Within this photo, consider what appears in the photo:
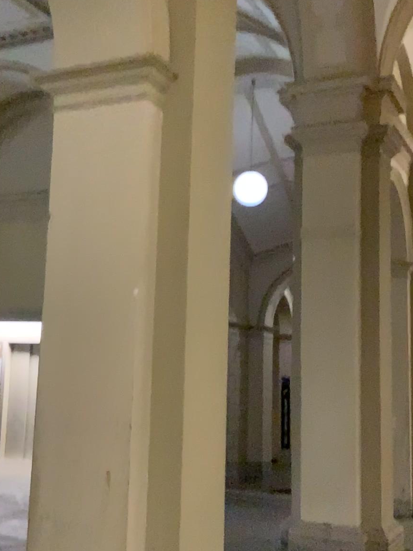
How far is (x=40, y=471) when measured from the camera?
3814 millimetres

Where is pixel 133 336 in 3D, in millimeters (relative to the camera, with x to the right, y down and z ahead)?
(-356, 294, 3705)

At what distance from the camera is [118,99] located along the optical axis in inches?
153

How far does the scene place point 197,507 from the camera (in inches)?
156

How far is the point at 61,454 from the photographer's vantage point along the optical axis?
149 inches

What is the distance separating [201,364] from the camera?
4045 mm

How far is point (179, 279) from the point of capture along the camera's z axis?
3952mm

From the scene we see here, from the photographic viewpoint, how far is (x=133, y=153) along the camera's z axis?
12.6 ft

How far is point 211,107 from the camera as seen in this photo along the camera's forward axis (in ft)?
13.8

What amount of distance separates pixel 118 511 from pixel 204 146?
1934 millimetres

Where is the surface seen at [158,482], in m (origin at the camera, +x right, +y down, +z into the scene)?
(-0.23, 0.99, 3.68)

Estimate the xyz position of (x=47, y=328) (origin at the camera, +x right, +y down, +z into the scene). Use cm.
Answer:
(-82, 28, 391)

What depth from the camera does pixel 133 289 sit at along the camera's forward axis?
3.73 metres
